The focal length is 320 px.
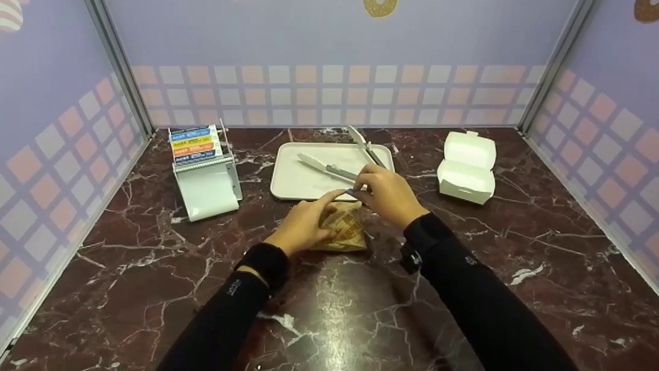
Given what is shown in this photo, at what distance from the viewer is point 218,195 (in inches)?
27.17

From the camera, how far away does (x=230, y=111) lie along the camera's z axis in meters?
0.978

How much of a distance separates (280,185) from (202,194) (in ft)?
0.596

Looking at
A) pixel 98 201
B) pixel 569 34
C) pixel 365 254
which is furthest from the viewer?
pixel 569 34

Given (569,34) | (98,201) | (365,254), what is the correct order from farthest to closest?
(569,34)
(98,201)
(365,254)

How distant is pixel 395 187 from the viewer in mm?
556

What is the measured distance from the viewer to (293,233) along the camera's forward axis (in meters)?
0.533

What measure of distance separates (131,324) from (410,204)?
0.511 metres

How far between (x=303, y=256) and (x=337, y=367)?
0.690 feet

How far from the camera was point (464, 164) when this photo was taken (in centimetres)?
81.3

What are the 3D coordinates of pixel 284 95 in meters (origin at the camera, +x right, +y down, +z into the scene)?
(-0.136, -0.274, 0.953)

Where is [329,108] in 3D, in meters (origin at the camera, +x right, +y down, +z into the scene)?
(-0.002, -0.244, 0.995)

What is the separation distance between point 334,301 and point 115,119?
76.7 cm

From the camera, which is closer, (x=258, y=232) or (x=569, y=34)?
(x=258, y=232)

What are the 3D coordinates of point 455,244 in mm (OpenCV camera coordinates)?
(183, 86, 470)

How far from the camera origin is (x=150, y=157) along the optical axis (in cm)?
85.1

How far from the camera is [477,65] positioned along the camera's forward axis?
0.926m

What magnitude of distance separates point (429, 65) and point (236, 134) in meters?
0.603

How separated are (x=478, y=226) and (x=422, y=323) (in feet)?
0.903

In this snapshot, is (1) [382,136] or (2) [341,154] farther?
(1) [382,136]

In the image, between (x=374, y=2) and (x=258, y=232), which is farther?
(x=374, y=2)

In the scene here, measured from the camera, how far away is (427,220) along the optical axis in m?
0.509

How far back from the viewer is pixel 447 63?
3.005 ft
